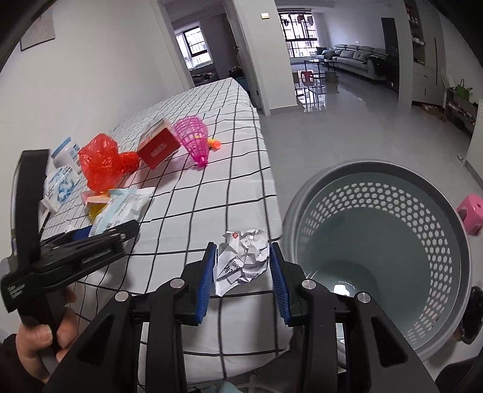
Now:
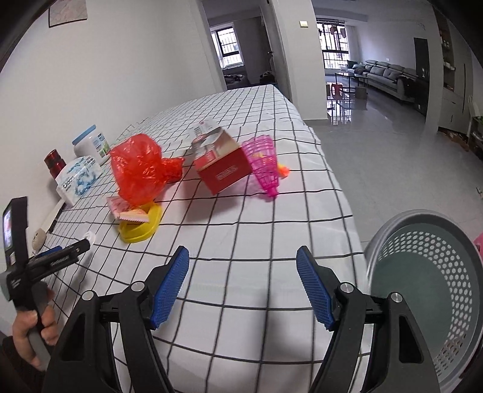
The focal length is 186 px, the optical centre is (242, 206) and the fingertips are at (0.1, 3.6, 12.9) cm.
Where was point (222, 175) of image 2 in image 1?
[155, 152]
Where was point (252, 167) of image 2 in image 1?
[180, 142]
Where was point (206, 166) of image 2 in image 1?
[142, 147]
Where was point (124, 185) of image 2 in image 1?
[90, 177]
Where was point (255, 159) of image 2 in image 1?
[184, 136]
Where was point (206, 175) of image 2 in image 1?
[143, 154]
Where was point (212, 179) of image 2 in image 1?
[149, 157]
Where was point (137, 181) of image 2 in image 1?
[99, 171]
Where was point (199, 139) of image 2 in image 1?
[147, 131]
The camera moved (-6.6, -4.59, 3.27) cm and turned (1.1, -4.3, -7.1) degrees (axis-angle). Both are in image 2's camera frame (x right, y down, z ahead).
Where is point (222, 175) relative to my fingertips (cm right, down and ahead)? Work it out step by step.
Same point in image 1: (155, 152)
Lens distortion: too large to triangulate
Estimated depth ≈ 19.2 cm
Right of the camera = (x - centre x) × depth / focal length = (222 - 242) × 19.2 / 186 = -2.1 cm
Down from the camera = (y - centre y) × depth / focal length = (175 - 206) × 19.2 / 186 = -3.2 cm
Offset = (right, down, depth) - fingertips = (-2.1, -3.2, 19.2) - (0.1, 3.6, 12.9) = (-2.2, -6.8, 6.3) cm
Would closing now pinch that exact spot? no
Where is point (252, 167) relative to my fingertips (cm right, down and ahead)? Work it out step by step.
Same point in image 1: (180, 142)
Lens distortion: too large to triangulate
Estimated depth ≈ 20.7 cm
Right of the camera = (x - centre x) × depth / focal length = (252 - 242) × 20.7 / 186 = 1.1 cm
Down from the camera = (y - centre y) × depth / focal length = (167 - 206) × 20.7 / 186 = -4.3 cm
Offset = (right, down, depth) - fingertips = (1.1, -4.3, 20.7) - (0.1, 3.6, 12.9) = (1.0, -7.9, 7.8) cm
Would closing now pinch that exact spot? no
